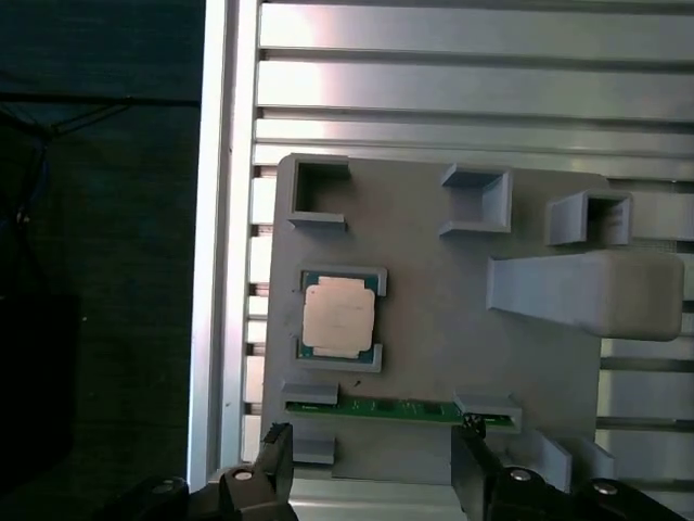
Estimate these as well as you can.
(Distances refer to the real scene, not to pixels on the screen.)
Question: What's the straight distance from point (x=467, y=358) over to point (x=644, y=363)? Tell me briefly.
Answer: It comes to 12.1 cm.

Question: Depth of point (x=467, y=358) from the viewer? Tell me briefly.
Answer: The camera is 28.0 cm from point (x=467, y=358).

Question: Which is nearest the camera out of point (x=644, y=363) and point (x=647, y=264)? Tell me briefly.
Answer: Point (x=647, y=264).

Question: Point (x=665, y=389) and point (x=104, y=257): which of them is farther from the lens? Tell me briefly.
Answer: Farther: point (x=104, y=257)

Question: What depth would a depth sensor at the camera report for point (x=614, y=395)? Tell me briefly.
Answer: Looks like 28.4 cm.

Question: So how far away from us is point (x=339, y=75) in this picture? Tell me briefly.
Answer: Roughly 28.8 cm from the viewpoint.

Question: Measure how far point (x=104, y=257) and point (x=339, y=75) are from each other. Tell me briefly.
Answer: Straight line: 106.5 cm.

